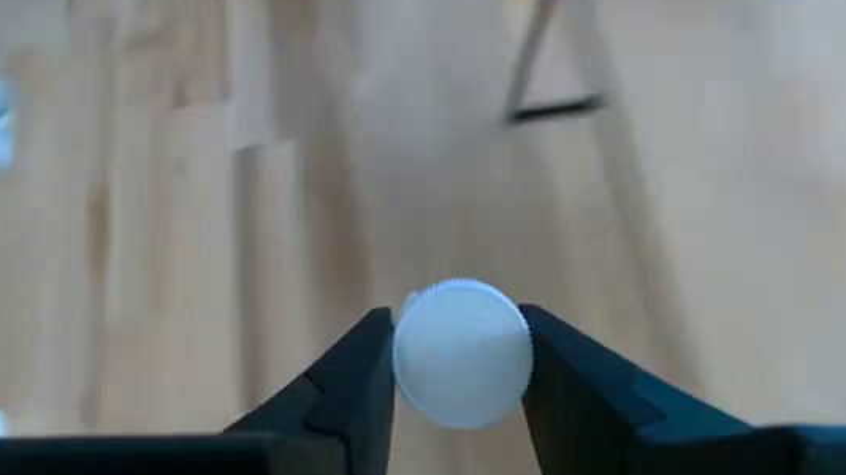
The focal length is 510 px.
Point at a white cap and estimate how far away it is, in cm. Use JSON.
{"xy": [461, 334], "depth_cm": 9.0}
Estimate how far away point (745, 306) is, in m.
0.329
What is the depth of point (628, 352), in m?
0.322
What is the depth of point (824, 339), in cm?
32.1
